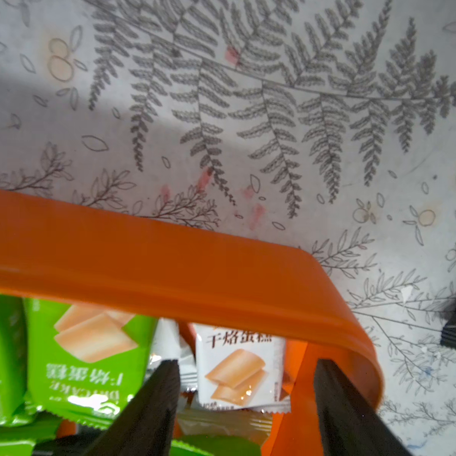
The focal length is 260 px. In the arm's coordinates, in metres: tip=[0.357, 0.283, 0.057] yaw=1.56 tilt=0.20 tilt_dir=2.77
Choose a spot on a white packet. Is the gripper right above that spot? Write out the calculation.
White packet: at (239, 357)
Where the gripper would land: (244, 328)
Offset right in the image ≈ -0.003 m
Offset up in the image ≈ -0.015 m
Image right, in the arm's axes = (cos(yaw), sin(yaw)) = (cos(1.56), sin(1.56)) = (0.011, 1.000)
Image up, in the arm's axes = (-sin(yaw), cos(yaw)) = (-1.000, 0.011)
Move = offset right × image right + offset up × image up = -0.003 × (0.011, 1.000) + (-0.015) × (-1.000, 0.011) = (0.015, -0.003) m
Target = tip + move = (0.357, 0.283) + (0.015, -0.003) = (0.372, 0.280) m
Length of the move = √(0.015² + (-0.003)²) = 0.015 m
Lined up (within 0.02 m)? 0.015 < 0.02, so yes
